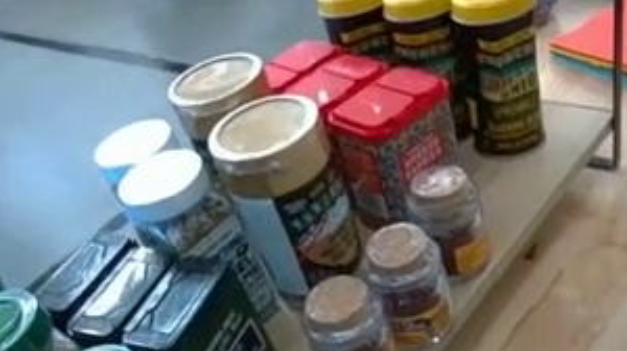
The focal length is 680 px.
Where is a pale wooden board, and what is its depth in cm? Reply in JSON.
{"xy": [521, 180], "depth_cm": 43.7}
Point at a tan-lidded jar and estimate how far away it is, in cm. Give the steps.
Location: (279, 174)
Edges: (244, 217), (338, 173)
Size in the image = sqrt((338 - 244)^2 + (217 - 173)^2) = 104 px
Physical size ≈ 5.4 cm
Distance from the camera = focal length * physical size / size in the image = 680 * 5.4 / 104 = 35.3 cm
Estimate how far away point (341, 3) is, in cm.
44.6
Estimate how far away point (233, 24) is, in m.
3.16
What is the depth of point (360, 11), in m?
0.45
